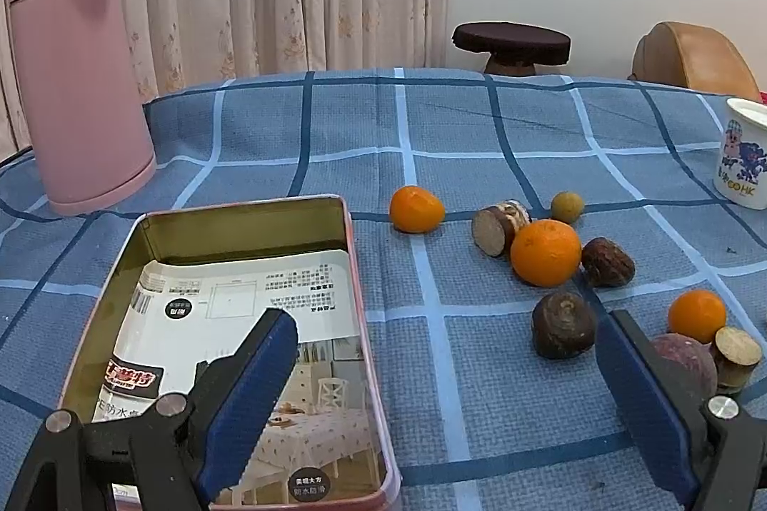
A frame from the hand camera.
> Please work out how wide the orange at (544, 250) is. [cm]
4.6cm
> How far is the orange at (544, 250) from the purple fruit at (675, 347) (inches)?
4.3in
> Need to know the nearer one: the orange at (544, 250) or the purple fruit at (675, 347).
the purple fruit
